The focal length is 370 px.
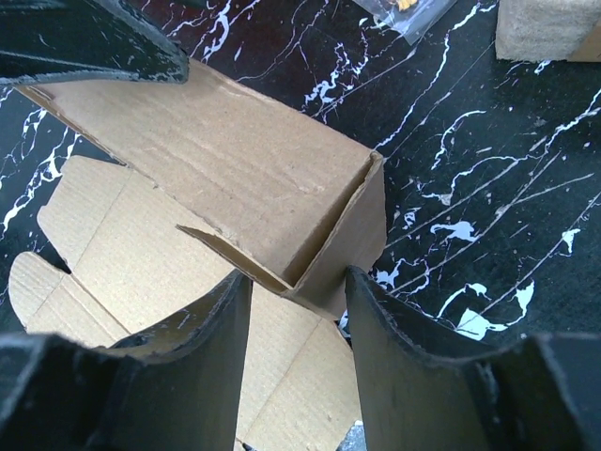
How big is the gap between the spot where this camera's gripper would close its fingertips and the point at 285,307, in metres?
0.065

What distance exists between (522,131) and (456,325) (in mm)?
103

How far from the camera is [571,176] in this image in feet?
0.571

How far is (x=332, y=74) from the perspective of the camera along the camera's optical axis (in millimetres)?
224

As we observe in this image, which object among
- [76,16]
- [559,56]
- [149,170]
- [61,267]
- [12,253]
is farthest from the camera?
[12,253]

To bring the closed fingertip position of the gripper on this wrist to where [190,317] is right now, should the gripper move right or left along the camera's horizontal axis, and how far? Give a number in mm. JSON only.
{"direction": "left", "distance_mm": 27}

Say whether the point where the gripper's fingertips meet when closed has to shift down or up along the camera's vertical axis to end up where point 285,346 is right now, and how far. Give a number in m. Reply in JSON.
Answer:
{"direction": "down", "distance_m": 0.045}

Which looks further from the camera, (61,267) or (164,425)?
(61,267)

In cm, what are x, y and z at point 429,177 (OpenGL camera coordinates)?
(6.7, 2.8, -19.6)

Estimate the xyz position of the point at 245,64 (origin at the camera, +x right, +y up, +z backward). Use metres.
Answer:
(-0.040, 0.111, -0.246)

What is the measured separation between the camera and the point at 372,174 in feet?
0.379

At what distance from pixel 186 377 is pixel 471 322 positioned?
0.153 meters

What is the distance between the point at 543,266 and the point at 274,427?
0.522 feet

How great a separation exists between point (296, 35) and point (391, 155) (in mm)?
106

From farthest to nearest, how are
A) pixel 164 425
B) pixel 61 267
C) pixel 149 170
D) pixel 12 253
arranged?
pixel 12 253 → pixel 61 267 → pixel 149 170 → pixel 164 425

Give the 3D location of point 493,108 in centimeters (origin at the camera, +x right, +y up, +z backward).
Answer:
(9.9, 6.3, -19.1)

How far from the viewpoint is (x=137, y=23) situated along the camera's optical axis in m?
0.108

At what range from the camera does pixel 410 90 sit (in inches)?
8.13

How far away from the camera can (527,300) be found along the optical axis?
0.564 feet

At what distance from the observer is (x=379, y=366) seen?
0.088m

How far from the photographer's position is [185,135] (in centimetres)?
13.1

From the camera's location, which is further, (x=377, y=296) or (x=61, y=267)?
(x=61, y=267)

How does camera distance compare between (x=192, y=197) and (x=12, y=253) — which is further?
(x=12, y=253)

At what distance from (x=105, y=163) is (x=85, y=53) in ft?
0.576

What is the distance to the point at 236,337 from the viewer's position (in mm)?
112

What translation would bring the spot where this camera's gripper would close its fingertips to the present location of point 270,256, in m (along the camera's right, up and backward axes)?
(-0.008, 0.011, 0.039)

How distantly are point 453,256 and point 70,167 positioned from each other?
0.281 metres
